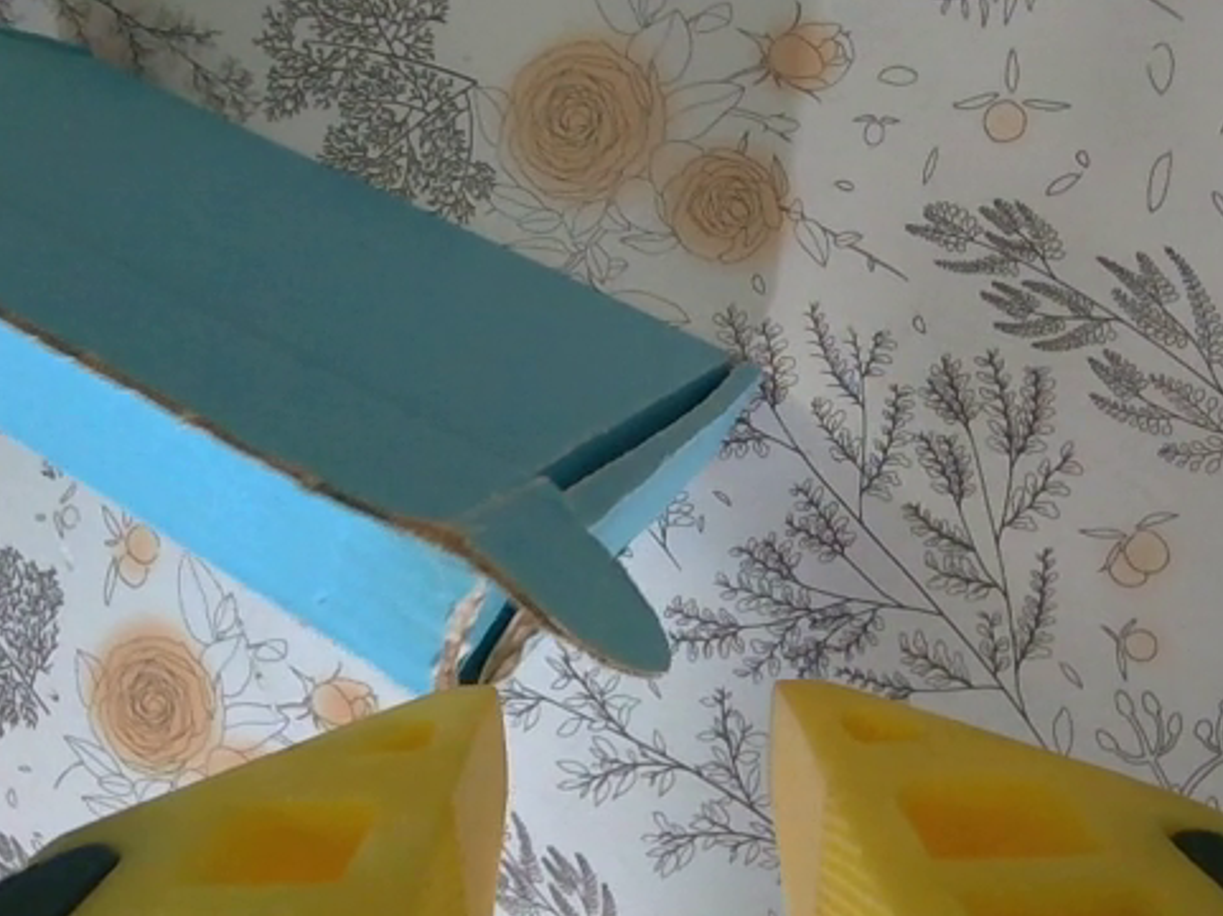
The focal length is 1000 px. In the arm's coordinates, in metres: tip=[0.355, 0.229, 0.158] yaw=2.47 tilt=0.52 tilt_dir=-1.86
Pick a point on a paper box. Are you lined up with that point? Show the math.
Paper box: at (410, 431)
Going straight down, the gripper lands at: (759, 527)
Error right in the picture ≈ -0.032 m
Error up in the picture ≈ 0.027 m
Picture right, in the arm's axes = (cos(yaw), sin(yaw)) = (cos(2.47), sin(2.47)) = (-0.783, 0.622)
Picture up, in the arm's axes = (-sin(yaw), cos(yaw)) = (-0.622, -0.783)
Move = error right × picture right + error up × picture up = -0.032 × (-0.783, 0.622) + 0.027 × (-0.622, -0.783) = (0.008, -0.041) m
Target = tip + move = (0.355, 0.229) + (0.008, -0.041) = (0.363, 0.188) m
Length of the move = √(0.008² + (-0.041)²) = 0.042 m
Lined up (within 0.02 m)? 0.042 ≥ 0.02, so no
